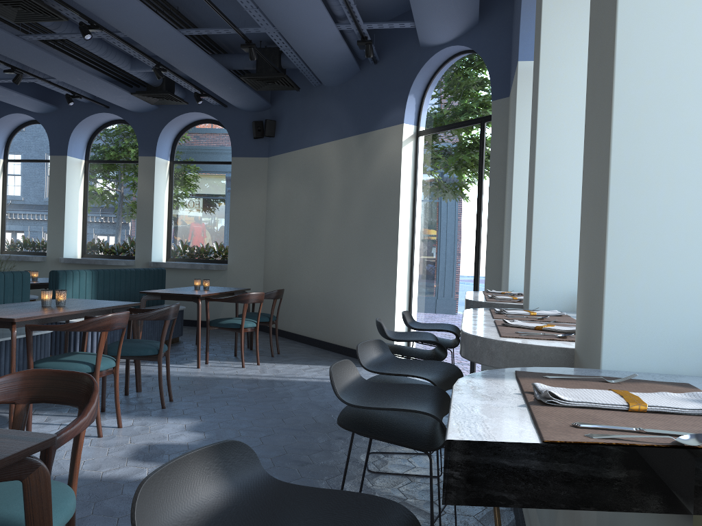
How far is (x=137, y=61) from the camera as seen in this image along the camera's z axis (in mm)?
8050

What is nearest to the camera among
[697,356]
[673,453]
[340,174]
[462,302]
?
[673,453]

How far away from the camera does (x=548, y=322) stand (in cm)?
227

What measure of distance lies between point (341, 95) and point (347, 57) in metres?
0.88

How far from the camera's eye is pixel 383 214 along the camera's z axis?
6.87 meters

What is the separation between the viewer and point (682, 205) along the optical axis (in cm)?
126

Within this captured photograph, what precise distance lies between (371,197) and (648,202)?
5839 mm

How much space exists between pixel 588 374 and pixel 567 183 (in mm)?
1802

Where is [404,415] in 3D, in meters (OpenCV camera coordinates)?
(0.19, 0.53, 2.10)

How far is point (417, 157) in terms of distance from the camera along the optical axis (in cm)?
670

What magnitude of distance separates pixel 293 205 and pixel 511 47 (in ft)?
13.5

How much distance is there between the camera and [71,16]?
6030 mm

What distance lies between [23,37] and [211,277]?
4.18m

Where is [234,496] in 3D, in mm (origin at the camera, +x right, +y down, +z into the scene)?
(-221, 442, 1147)

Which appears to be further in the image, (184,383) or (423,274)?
(423,274)

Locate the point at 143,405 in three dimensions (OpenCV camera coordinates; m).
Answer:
(-1.60, 1.10, 4.68)

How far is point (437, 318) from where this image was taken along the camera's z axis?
21.0ft

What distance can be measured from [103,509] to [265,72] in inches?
236

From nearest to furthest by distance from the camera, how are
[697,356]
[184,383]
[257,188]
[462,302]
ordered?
1. [697,356]
2. [184,383]
3. [462,302]
4. [257,188]

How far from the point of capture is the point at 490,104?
5.85 metres

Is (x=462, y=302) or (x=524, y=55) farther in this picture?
(x=462, y=302)

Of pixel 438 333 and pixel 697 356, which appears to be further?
pixel 438 333

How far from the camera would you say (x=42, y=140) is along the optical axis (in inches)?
421
